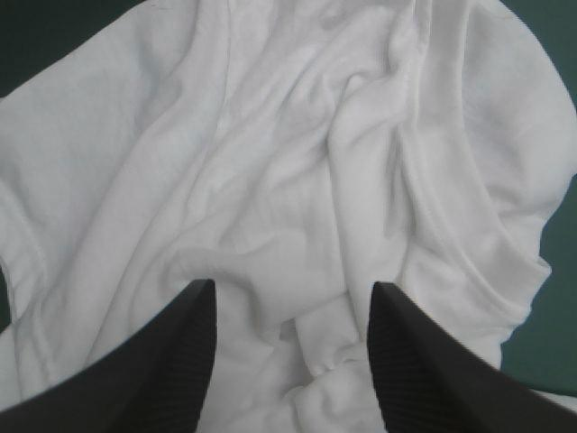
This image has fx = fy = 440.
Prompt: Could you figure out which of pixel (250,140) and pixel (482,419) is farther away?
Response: Pixel (250,140), by depth.

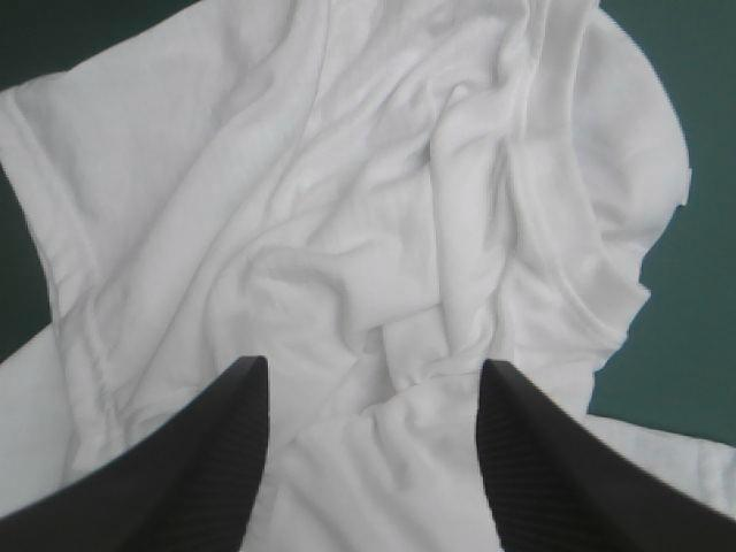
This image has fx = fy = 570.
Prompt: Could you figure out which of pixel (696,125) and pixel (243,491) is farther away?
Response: Pixel (696,125), by depth.

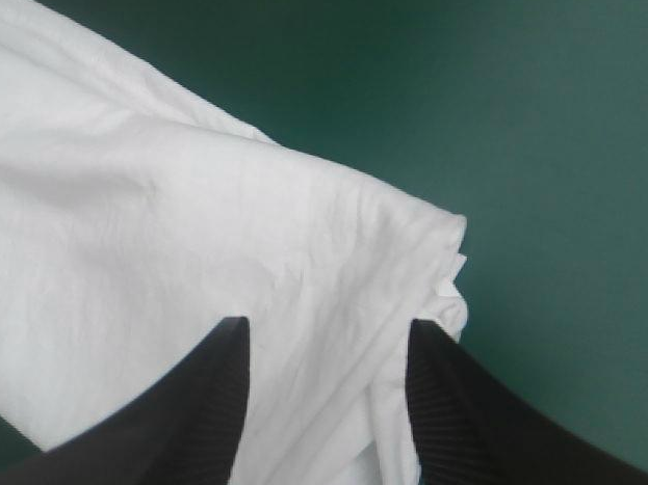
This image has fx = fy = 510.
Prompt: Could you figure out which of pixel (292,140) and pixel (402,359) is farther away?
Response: Pixel (292,140), by depth.

